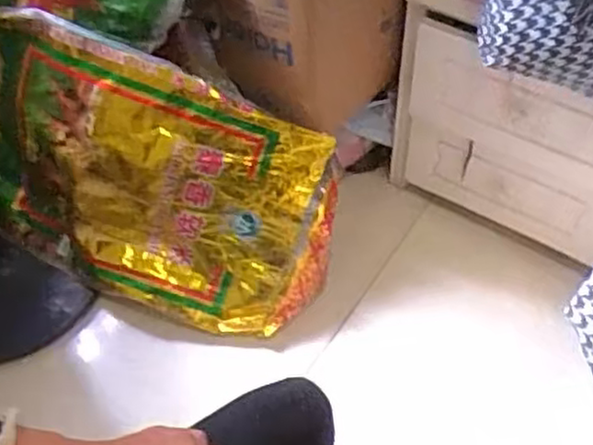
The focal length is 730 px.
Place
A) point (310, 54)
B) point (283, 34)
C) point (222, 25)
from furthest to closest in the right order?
point (222, 25)
point (310, 54)
point (283, 34)

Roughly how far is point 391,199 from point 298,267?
0.276 m

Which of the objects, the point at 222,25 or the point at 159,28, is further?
the point at 222,25

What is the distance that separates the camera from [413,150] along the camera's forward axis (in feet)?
4.309

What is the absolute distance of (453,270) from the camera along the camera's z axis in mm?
1313

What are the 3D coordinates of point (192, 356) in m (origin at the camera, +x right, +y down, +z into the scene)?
(-0.186, 0.240, 1.318)

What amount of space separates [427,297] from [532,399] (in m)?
0.243

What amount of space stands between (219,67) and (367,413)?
0.709 metres

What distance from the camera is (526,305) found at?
4.061ft

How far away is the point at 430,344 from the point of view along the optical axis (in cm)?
126.1

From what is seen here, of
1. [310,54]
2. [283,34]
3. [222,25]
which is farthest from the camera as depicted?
[222,25]

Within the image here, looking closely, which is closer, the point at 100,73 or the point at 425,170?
the point at 100,73

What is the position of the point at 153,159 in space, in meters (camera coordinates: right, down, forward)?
(-0.238, -0.105, 1.210)

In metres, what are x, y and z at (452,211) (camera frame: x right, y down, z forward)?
(0.296, -0.020, 1.378)

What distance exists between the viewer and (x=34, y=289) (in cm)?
136.7

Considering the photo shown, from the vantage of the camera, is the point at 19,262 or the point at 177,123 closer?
the point at 177,123

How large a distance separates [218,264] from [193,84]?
30.9 centimetres

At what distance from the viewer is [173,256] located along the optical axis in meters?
1.261

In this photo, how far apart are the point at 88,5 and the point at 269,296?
1.869 feet

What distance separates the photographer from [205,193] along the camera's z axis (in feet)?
4.011

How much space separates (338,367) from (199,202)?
0.372m

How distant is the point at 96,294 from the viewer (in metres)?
1.339

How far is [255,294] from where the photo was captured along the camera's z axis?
4.120 ft
